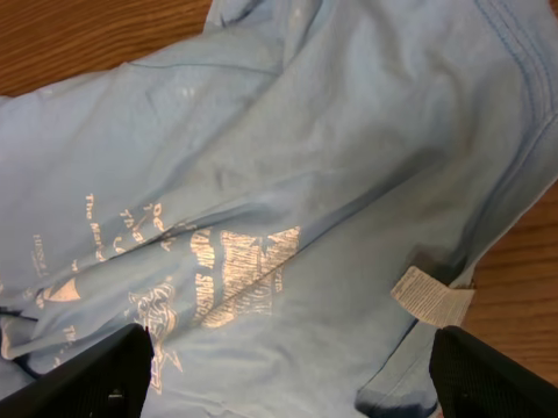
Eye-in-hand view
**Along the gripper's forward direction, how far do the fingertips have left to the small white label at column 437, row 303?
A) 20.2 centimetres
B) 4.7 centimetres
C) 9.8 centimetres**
C

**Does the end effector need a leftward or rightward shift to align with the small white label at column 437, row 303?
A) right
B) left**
A

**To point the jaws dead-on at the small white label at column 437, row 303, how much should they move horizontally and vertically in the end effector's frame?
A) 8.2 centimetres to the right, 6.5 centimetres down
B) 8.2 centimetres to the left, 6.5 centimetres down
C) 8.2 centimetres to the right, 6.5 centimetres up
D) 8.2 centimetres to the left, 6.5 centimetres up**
A

